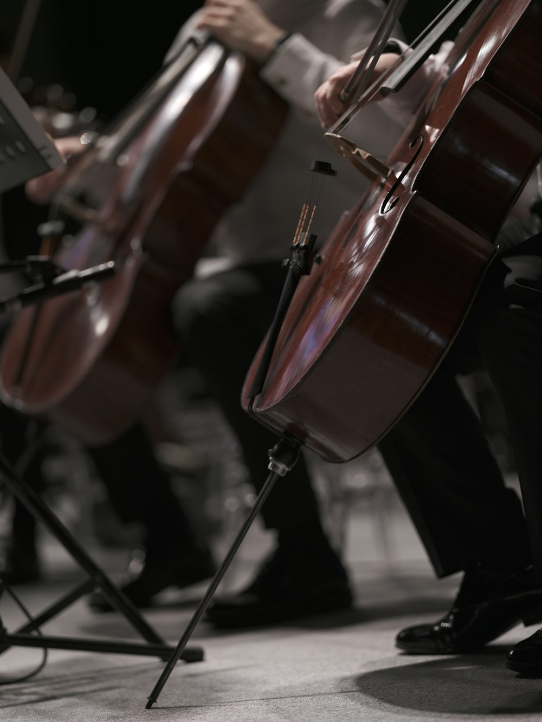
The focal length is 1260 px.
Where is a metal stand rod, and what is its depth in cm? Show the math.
Position in the image: (212, 589)
Edges: (147, 708), (275, 472)
Size in the image = √((275 − 147)² + (708 − 472)²) = 268 px
Actual size ≈ 31.7 cm
Depth = focal length × actual size ÷ size in the image = 1260 × 31.7 ÷ 268 = 149.0 cm
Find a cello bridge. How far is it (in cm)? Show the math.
Position in the image: (359, 157)
Edges: (324, 132), (387, 177)
Size in the image = √((387 − 324)² + (177 − 132)²) = 77 px
Actual size ≈ 9.0 cm
Depth = focal length × actual size ÷ size in the image = 1260 × 9.0 ÷ 77 = 147.3 cm
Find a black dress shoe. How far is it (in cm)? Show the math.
Position in the image: (286, 591)
Edges: (207, 618), (344, 570)
Size in the image = √((344 − 207)² + (618 − 570)²) = 145 px
Actual size ≈ 23.8 cm
Depth = focal length × actual size ÷ size in the image = 1260 × 23.8 ÷ 145 = 206.8 cm
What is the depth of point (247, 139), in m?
2.113
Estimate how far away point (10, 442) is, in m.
2.685
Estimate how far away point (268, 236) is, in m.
2.262
